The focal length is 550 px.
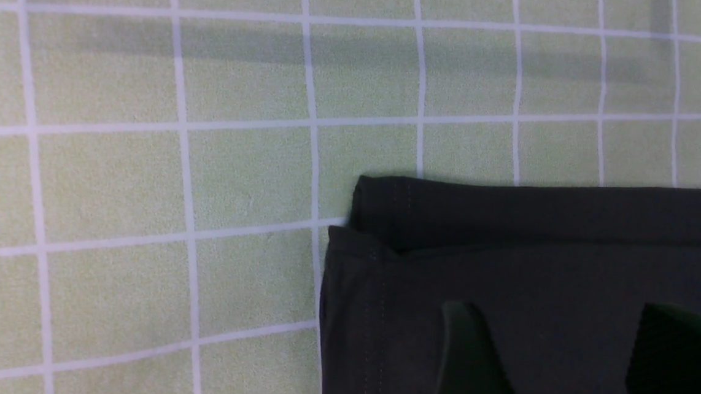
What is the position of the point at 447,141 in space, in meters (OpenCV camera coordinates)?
(0.040, -0.023, 0.232)

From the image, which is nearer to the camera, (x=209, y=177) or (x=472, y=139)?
(x=209, y=177)

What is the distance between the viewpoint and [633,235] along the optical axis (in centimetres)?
26.3

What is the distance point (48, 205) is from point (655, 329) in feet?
0.576

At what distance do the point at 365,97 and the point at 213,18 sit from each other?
2.49 inches

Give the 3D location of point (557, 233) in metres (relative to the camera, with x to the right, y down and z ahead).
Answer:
(0.092, 0.016, 0.249)

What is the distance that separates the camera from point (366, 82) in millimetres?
218

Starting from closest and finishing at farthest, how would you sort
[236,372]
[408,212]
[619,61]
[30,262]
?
1. [30,262]
2. [236,372]
3. [408,212]
4. [619,61]

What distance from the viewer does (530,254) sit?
0.799ft

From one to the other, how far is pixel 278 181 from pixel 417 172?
0.058 m

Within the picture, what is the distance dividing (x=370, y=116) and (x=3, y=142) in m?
0.126

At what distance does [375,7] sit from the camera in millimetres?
219

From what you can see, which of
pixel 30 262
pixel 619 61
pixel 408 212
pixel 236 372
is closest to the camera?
pixel 30 262

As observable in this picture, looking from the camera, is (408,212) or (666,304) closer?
(408,212)

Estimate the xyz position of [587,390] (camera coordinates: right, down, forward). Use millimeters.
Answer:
(109, 89, 255)

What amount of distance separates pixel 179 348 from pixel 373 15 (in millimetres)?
145

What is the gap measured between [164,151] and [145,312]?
0.056m

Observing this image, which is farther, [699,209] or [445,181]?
[699,209]

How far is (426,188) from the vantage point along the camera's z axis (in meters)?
0.227

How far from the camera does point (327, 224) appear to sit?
8.43 inches

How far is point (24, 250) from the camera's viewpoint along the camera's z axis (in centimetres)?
17.9

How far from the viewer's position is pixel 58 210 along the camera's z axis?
0.183 meters

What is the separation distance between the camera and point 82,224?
185mm
